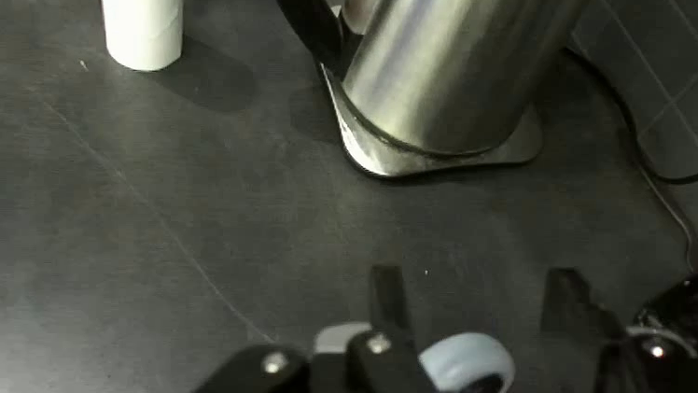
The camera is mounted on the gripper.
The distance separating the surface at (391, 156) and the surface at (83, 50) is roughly 23.5 centimetres.
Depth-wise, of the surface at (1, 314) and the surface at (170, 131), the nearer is the surface at (1, 314).
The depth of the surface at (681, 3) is 53.2 centimetres.
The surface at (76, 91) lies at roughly 48.3 centimetres from the camera.
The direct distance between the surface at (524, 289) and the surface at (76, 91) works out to 34.3 centimetres.
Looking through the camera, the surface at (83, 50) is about 50.4 centimetres away.
